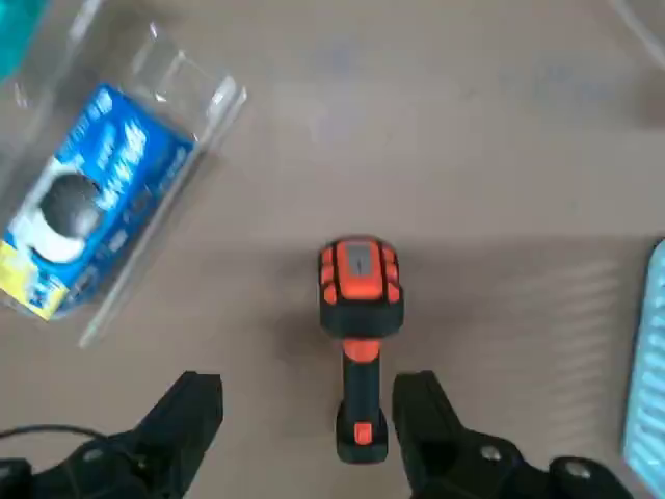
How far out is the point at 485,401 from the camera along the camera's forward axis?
420 mm

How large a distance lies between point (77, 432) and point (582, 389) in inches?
20.98

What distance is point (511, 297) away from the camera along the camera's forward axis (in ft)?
1.310

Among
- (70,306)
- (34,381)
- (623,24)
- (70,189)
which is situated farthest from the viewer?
(34,381)

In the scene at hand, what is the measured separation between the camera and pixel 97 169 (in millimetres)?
292

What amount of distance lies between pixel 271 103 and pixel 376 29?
114 mm

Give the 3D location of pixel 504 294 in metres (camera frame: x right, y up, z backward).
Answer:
(0.168, -0.041, -0.399)

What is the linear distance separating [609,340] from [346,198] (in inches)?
12.05

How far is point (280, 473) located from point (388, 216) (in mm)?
301

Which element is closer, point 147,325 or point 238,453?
point 147,325

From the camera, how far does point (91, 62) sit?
35.7 cm

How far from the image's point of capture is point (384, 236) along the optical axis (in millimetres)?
388

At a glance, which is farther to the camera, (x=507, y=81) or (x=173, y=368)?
(x=173, y=368)

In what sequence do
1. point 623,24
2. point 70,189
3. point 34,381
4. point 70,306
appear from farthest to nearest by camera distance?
point 34,381 → point 623,24 → point 70,306 → point 70,189

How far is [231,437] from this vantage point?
1.400ft

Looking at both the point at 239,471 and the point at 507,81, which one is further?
the point at 239,471

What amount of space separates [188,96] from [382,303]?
10.00 inches

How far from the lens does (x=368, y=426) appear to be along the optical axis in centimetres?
34.7

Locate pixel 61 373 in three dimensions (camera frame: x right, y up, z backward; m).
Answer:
(-0.284, -0.124, -0.412)

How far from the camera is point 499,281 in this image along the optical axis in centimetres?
39.6

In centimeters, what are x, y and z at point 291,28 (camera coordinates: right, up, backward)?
(-3.9, 20.0, -35.4)

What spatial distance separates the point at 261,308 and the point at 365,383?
5.07 inches

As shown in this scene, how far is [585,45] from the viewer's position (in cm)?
35.7
